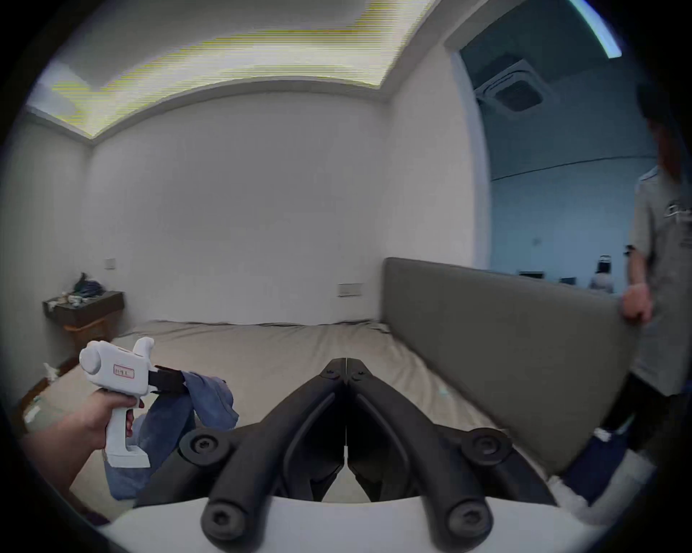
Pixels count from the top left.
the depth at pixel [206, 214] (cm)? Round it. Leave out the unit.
120
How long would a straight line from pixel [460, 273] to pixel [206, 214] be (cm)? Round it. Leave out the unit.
158
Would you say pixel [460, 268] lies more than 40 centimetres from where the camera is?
yes
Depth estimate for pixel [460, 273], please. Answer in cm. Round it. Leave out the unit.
72
